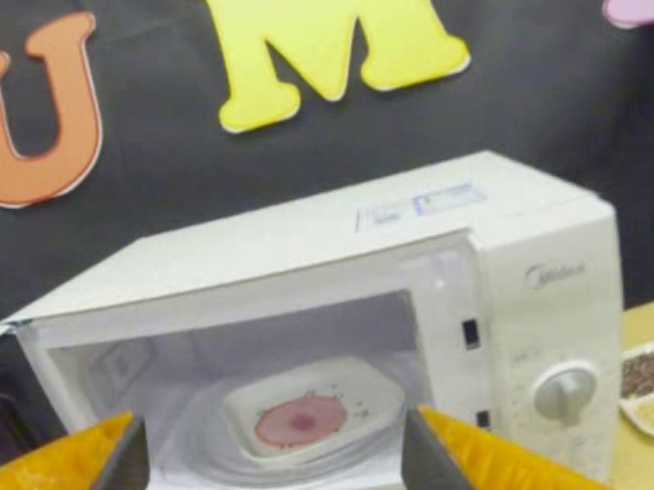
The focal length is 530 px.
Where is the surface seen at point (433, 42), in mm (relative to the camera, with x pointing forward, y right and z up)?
(630, 148, 298)

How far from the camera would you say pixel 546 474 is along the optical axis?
10.6 cm

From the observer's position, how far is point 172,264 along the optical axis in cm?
42.1

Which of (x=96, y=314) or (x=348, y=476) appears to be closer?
(x=96, y=314)

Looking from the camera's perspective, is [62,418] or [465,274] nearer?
[465,274]

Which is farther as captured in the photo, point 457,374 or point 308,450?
point 308,450

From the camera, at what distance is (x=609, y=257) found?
25.5cm

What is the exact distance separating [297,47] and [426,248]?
48.2 cm

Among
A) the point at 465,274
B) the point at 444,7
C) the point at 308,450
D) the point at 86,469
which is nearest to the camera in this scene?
the point at 86,469

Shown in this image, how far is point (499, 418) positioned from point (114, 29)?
0.728 metres

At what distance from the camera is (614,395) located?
0.281 metres

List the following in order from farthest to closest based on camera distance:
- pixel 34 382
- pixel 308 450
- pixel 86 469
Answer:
pixel 308 450, pixel 34 382, pixel 86 469

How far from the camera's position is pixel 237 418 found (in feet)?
1.611

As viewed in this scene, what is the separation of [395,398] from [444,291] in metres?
0.212

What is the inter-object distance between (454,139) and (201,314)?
1.530 ft

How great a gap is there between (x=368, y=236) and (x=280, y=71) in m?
0.433

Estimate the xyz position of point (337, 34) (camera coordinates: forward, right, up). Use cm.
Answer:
(64.5, 2.1, 31.7)

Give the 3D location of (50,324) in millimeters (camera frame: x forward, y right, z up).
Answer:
(335, -197, -68)

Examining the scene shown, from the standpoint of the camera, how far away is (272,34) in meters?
0.654

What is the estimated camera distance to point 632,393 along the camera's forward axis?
39.8 centimetres

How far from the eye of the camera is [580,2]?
22.56 inches

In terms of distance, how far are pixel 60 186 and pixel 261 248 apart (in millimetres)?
486

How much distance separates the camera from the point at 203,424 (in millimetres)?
484
